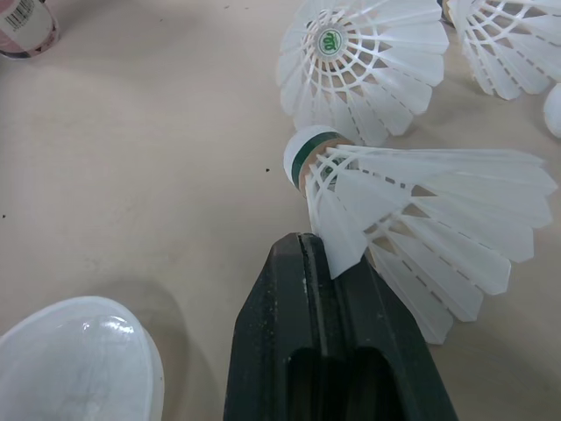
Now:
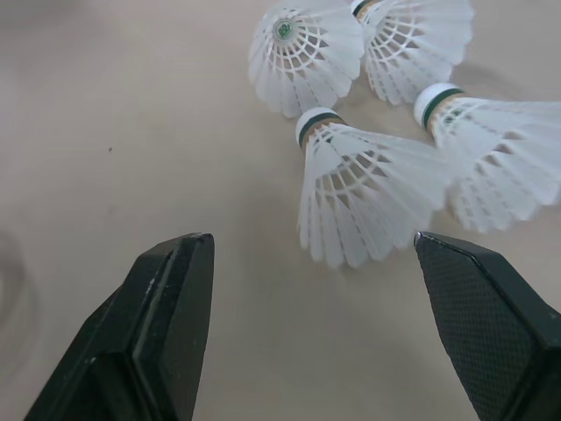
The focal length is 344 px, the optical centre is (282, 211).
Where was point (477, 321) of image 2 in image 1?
on the gripper
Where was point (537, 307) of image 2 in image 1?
on the gripper
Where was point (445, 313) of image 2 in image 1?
on the gripper
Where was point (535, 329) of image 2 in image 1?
on the gripper
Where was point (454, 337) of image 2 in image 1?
on the gripper
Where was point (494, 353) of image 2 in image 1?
on the gripper
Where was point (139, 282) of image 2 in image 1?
on the gripper
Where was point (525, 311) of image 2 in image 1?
on the gripper
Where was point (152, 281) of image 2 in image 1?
on the gripper
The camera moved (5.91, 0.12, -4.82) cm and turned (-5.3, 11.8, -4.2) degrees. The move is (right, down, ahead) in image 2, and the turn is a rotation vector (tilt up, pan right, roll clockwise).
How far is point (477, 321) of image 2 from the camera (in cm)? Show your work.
Same point in image 1: it moves with the camera, so can't triangulate
Depth by eye ≈ 7.1 cm
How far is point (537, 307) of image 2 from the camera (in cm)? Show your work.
Same point in image 1: it moves with the camera, so can't triangulate
Depth by eye ≈ 6.1 cm
